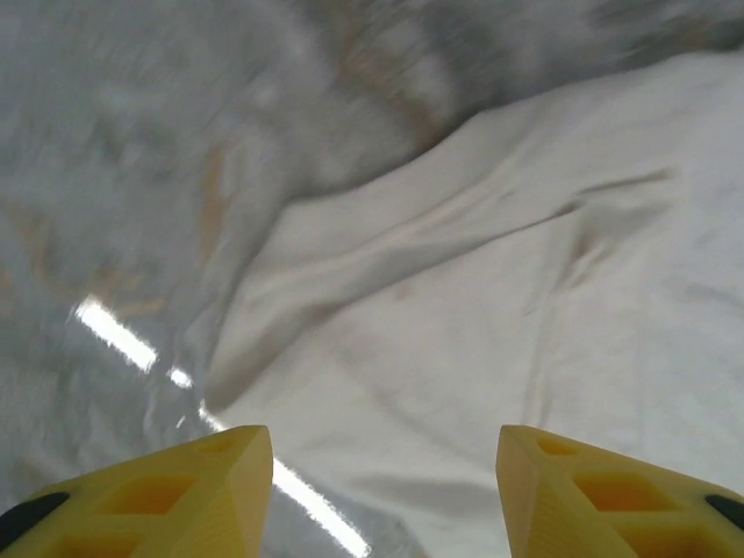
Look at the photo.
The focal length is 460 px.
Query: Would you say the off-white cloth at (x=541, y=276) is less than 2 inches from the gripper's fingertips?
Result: No.
